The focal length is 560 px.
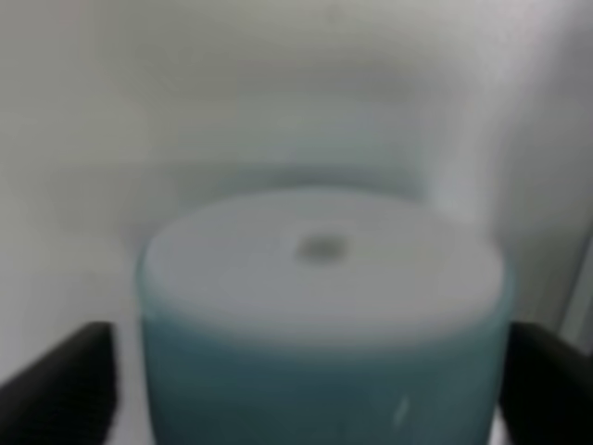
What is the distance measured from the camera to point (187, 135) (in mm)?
138

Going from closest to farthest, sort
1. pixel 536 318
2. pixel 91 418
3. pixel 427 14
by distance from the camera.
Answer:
pixel 91 418, pixel 427 14, pixel 536 318

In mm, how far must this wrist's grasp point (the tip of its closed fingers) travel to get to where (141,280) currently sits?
54

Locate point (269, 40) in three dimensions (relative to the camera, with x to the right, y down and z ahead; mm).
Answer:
(-7, -41, 128)

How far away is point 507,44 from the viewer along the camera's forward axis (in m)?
0.125

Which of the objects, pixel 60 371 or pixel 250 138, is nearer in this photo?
pixel 60 371

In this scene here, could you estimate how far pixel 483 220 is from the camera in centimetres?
13.9

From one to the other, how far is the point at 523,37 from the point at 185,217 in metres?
0.090

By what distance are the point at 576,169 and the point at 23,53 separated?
5.27 inches

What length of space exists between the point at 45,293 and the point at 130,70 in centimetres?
6.8

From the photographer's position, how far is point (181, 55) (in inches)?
5.18

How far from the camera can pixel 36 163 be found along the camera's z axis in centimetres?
14.5

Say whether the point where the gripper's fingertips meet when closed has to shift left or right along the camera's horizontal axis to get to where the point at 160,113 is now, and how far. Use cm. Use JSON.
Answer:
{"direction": "left", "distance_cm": 3.6}

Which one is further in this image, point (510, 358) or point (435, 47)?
point (435, 47)

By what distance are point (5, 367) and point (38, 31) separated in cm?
9.7

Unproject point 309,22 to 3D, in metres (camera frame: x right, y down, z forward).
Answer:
(0.002, -0.044, 0.126)

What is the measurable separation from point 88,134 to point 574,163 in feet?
0.384

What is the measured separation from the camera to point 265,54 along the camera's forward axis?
0.424ft

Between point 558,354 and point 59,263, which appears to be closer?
point 558,354

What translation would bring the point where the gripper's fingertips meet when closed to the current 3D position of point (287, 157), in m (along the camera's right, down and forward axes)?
(-0.005, -0.046, 0.018)

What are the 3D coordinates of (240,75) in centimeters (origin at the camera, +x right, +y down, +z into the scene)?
(-1.3, -3.4, 13.1)

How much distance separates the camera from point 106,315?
0.159 meters

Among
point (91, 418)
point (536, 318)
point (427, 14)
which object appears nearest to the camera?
point (91, 418)

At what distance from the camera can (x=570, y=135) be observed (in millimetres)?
131

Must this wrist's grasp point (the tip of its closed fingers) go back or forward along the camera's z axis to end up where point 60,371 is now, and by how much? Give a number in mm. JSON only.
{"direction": "back", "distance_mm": 27}

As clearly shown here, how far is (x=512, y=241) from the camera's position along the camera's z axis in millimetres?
141

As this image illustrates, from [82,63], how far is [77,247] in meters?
0.048
